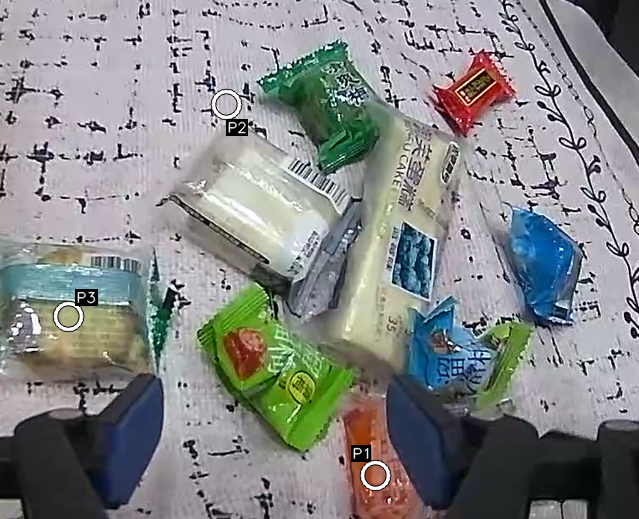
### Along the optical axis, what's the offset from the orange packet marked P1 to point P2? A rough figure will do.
approximately 89 mm

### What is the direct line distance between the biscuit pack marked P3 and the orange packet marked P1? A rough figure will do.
approximately 125 mm

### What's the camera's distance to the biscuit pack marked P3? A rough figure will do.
approximately 210 mm

